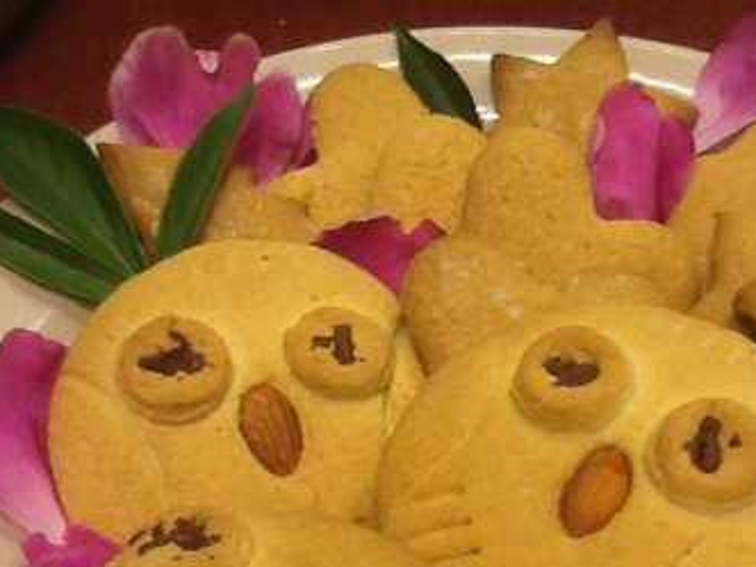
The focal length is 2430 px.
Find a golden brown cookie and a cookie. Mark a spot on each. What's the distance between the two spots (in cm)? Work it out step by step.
Golden brown cookie: at (231, 388), depth ≈ 43.7 cm
Cookie: at (615, 502), depth ≈ 41.3 cm
Difference in the image plane ≈ 7.1 cm
Depth difference = 43.7 - 41.3 = 2.4 cm
Distance = √(difference in the image plane² + depth difference²) = √(7.1² + 2.4²) = 7.5 cm
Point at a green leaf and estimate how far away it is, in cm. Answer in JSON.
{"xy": [21, 247], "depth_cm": 48.5}
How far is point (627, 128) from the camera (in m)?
0.483
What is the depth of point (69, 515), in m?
0.441
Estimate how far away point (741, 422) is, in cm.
41.4
